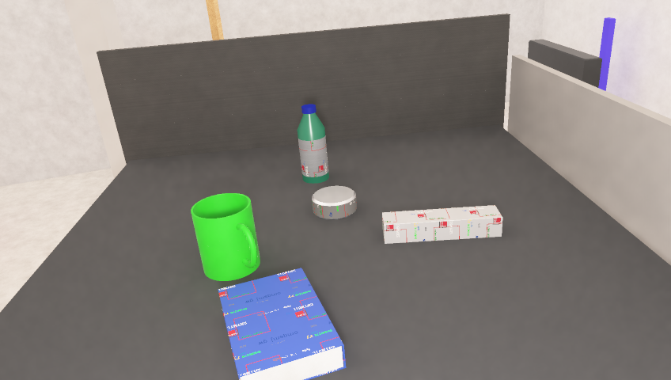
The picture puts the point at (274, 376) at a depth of 576 mm.
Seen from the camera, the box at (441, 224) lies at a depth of 838 mm.
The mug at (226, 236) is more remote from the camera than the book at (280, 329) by 138 mm.
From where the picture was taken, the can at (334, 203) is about 934 mm away.
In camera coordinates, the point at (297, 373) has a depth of 586 mm.
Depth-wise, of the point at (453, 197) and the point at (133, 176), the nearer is the point at (453, 197).
